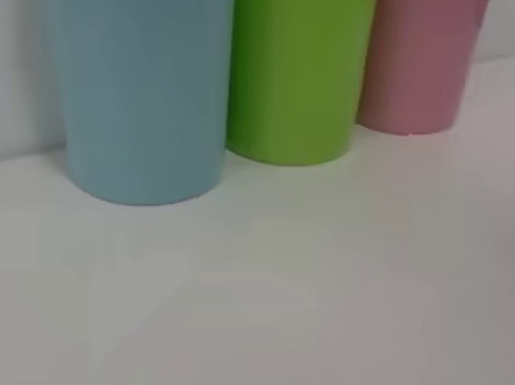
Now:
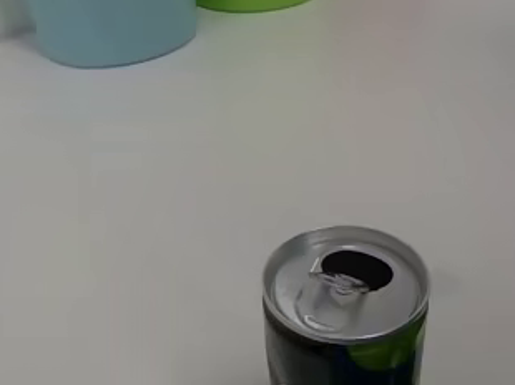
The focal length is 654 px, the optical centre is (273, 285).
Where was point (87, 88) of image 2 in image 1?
[111, 224]
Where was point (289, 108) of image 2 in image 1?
[302, 282]
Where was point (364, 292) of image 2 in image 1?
out of view
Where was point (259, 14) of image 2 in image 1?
[286, 166]
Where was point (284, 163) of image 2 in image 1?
[291, 346]
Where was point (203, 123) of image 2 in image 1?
[218, 285]
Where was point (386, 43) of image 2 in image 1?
[402, 221]
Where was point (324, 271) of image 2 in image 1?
out of view
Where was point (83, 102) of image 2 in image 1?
[105, 240]
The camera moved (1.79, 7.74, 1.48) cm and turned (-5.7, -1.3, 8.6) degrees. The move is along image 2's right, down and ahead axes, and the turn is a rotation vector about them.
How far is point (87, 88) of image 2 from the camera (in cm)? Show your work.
In image 1: (111, 224)
Lens distortion: small
With the camera's turn undone = (111, 224) rotated by (5.7, 1.3, -8.6) degrees = (112, 182)
Shift in y = 182 − 88 = 94 px
Pixels from centre = 182 − 285 = -103 px
Depth = (focal length × move down − pixels from centre × move ahead) ÷ shift = (654 × 7.74 − (-103) × 1.48) ÷ 94 = (5061.96 − (-152.44)) ÷ 94 = 5214.4 ÷ 94 = 55.5 cm
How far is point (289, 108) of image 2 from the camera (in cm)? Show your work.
In image 1: (302, 282)
Lens distortion: small
With the camera's turn undone = (302, 282) rotated by (5.7, 1.3, -8.6) degrees = (311, 211)
Shift in y = 211 − 108 = 103 px
Pixels from centre = 211 − 285 = -74 px
Depth = (focal length × move down − pixels from centre × move ahead) ÷ shift = (654 × 7.74 − (-74) × 1.48) ÷ 103 = (5061.96 − (-109.52)) ÷ 103 = 5171.48 ÷ 103 = 50.2 cm
